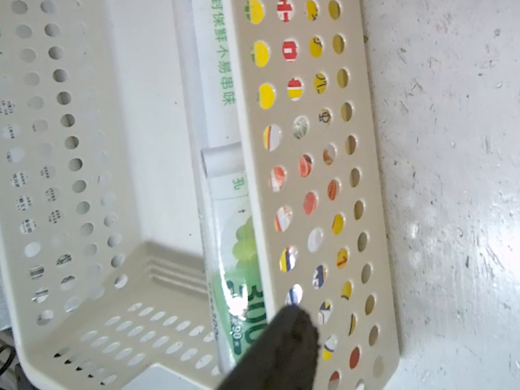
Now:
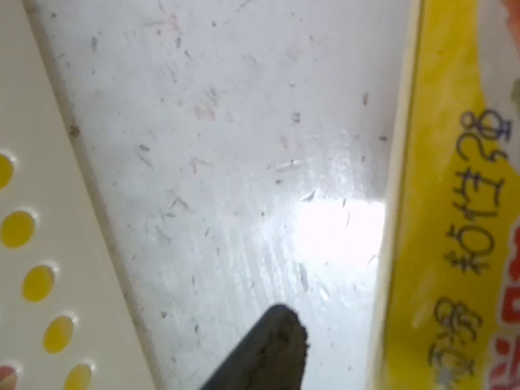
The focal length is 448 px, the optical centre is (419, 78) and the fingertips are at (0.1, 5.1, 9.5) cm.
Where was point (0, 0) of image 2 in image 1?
out of view
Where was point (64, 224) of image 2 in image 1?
[358, 89]
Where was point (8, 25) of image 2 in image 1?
out of view
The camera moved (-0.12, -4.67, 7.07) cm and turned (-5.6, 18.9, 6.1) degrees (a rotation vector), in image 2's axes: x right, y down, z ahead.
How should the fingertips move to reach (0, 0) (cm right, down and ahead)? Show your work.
Same point in image 1: out of view, so can't triangulate
Depth: about 11.2 cm
Right of the camera: about -10.6 cm
Down from the camera: about -1.8 cm
From the fingertips = (right, down, depth) - fingertips = (-10.6, -1.8, 11.2) - (0.1, 5.1, 9.5) = (-10.7, -6.9, 1.7) cm
Between the fingers? no
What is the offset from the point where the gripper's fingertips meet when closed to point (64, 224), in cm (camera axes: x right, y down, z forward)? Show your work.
Same point in image 1: (358, 89)
Lens distortion: small
With the camera's turn undone = (358, 89) rotated by (5.6, -18.9, -6.1) degrees = (193, 59)
Disparity in y = 59 - 224 = -165 px
Pixels from centre = 59 - 78 = -19 px
Depth = (focal length * move down - pixels from centre * move ahead) / disparity = (448 * (-4.67) - (-19) * 7.07) / (-165) = (-2092.16 - (-134.33)) / (-165) = -1957.83 / (-165) = 11.9 cm
Right of the camera: about -9.5 cm
Down from the camera: about 3.6 cm
From the fingertips = (right, down, depth) - fingertips = (-9.5, 3.6, 11.9) - (0.1, 5.1, 9.5) = (-9.6, -1.5, 2.4) cm
Between the fingers? no
